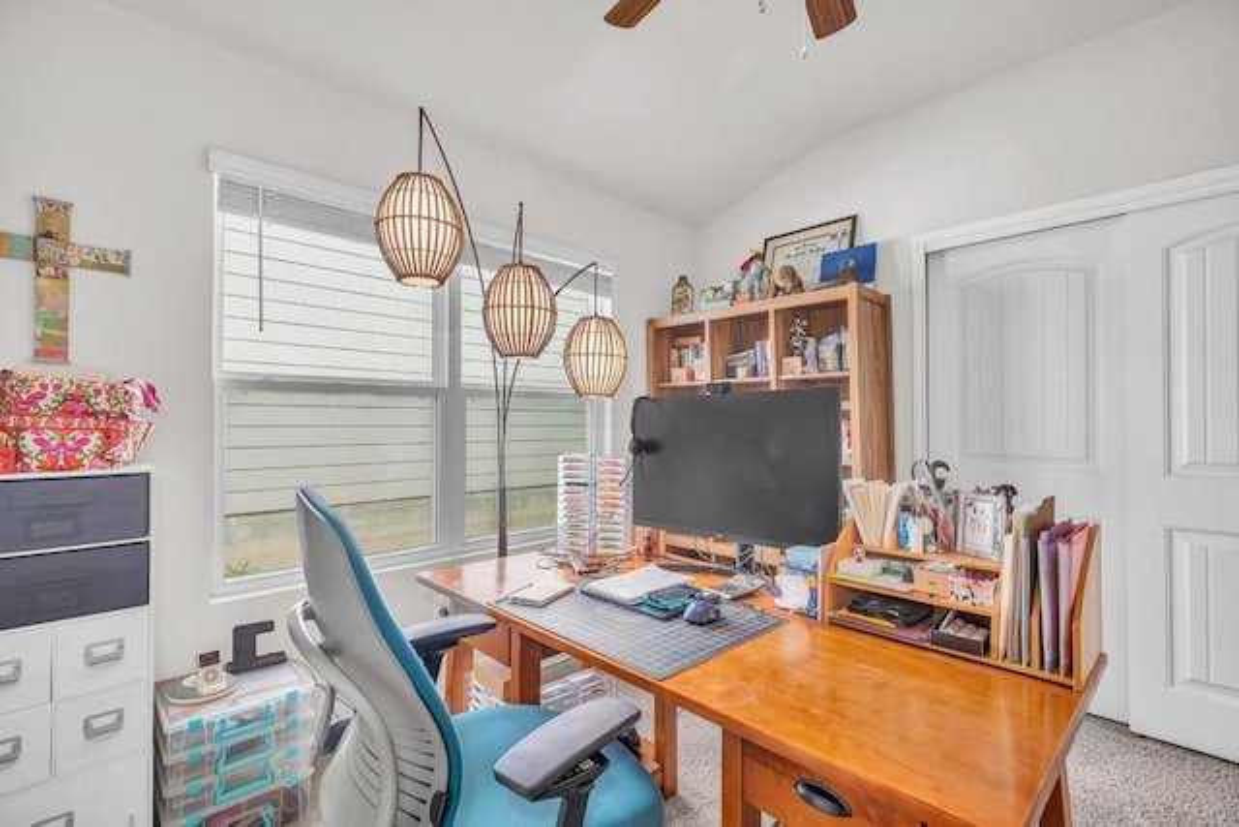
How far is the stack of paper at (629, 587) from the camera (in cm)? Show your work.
Edge pixels: (580, 589), (691, 579)
Actual size ≈ 31.2 cm
Size in pixels = √((691 − 580)² + (589 − 579)²) = 111 px
Focal length ≈ 570 px
Distance = focal length × actual size ÷ size in pixels = 570 × 31.2 ÷ 111 = 160.2 cm
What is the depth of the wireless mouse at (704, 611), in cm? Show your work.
Edge pixels: (682, 614), (721, 614)
Actual size ≈ 9.4 cm
Size in pixels = 721 − 682 = 39 px
Distance = focal length × actual size ÷ size in pixels = 570 × 9.4 ÷ 39 = 137.4 cm
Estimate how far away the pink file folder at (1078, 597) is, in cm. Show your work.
Edge pixels: (1072, 523), (1071, 676)
Actual size ≈ 28.6 cm
Size in pixels = √((1072 − 1071)² + (676 − 523)²) = 153 px
Distance = focal length × actual size ÷ size in pixels = 570 × 28.6 ÷ 153 = 106.5 cm
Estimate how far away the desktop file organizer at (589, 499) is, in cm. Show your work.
Edge pixels: (595, 455), (596, 557)
Actual size ≈ 36.2 cm
Size in pixels = √((596 − 595)² + (557 − 455)²) = 102 px
Distance = focal length × actual size ÷ size in pixels = 570 × 36.2 ÷ 102 = 202.3 cm
